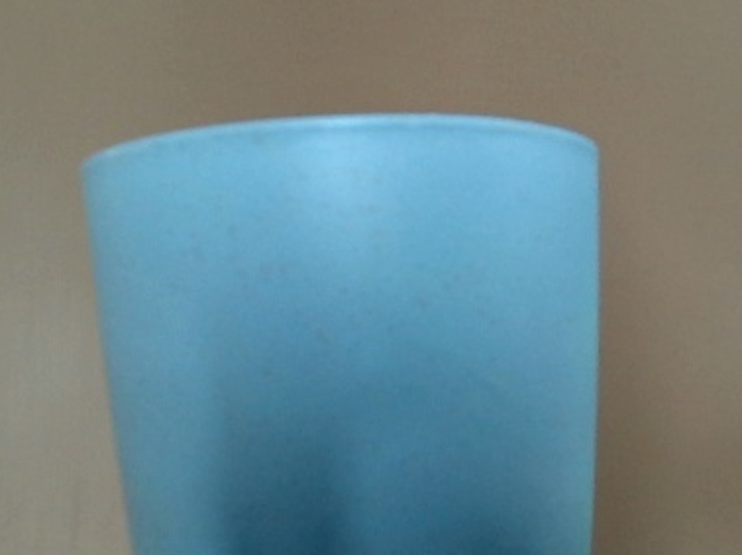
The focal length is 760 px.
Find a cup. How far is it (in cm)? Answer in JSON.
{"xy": [346, 304], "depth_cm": 8.0}
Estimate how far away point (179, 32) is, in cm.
41.0
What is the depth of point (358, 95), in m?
0.44
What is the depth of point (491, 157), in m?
0.08
